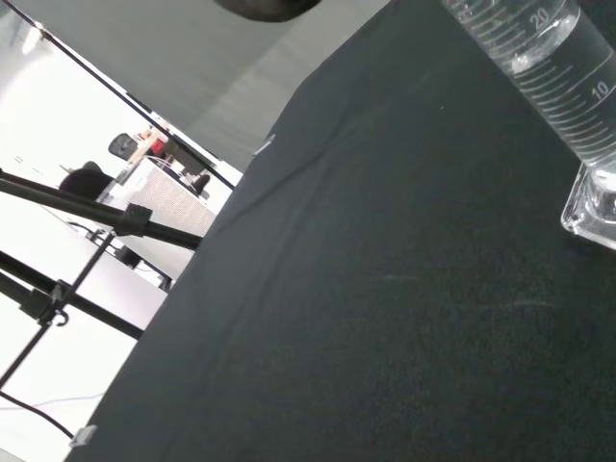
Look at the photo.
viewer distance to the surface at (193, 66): 1.892 metres
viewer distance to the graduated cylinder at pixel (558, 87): 0.170 metres
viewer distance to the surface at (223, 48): 1.830 metres
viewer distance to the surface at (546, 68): 0.169 metres
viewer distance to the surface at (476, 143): 0.310 metres
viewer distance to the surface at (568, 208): 0.211 metres
